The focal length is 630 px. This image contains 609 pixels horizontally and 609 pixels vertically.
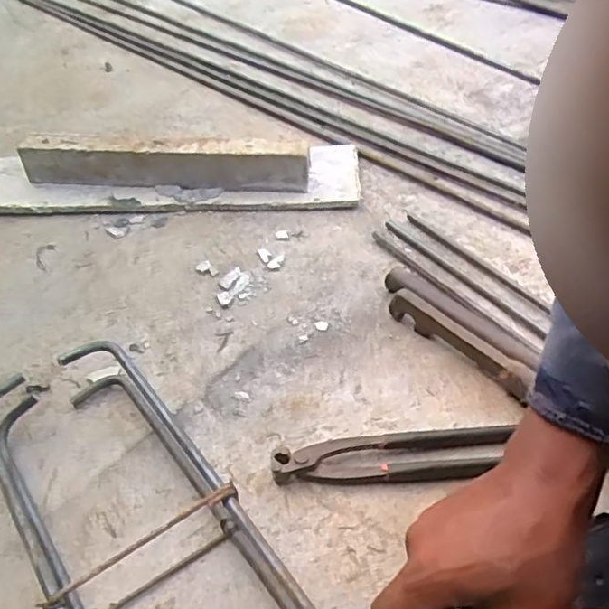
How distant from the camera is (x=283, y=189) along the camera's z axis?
2.694 feet

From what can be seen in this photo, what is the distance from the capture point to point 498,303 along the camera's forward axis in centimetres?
68.3

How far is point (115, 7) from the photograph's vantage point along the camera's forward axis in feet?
4.548

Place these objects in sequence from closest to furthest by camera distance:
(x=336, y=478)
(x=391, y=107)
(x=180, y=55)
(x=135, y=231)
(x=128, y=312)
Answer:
1. (x=336, y=478)
2. (x=128, y=312)
3. (x=135, y=231)
4. (x=391, y=107)
5. (x=180, y=55)

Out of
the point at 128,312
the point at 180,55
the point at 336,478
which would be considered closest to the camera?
the point at 336,478

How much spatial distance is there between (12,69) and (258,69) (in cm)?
44.5

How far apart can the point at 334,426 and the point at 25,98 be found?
0.896 m

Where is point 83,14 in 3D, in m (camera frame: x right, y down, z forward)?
(-0.486, -0.639, 1.379)

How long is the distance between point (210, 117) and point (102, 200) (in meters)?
0.269

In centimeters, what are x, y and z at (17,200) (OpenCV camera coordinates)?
(-38.9, -14.2, 84.8)

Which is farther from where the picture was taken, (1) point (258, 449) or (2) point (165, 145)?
(2) point (165, 145)

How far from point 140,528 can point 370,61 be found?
0.912 meters

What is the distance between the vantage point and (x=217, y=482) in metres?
0.475

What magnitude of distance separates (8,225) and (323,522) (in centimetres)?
58.9

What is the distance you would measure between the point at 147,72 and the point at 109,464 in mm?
848

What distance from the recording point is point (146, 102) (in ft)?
3.627

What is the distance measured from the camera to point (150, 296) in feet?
2.328

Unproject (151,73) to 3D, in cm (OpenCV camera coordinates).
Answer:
(-28.6, -43.1, 117.0)

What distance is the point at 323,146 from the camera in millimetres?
892

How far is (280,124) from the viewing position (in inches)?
38.57

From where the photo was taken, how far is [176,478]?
1.778 ft

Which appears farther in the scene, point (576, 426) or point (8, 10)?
point (8, 10)

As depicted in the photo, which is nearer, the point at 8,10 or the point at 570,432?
the point at 570,432
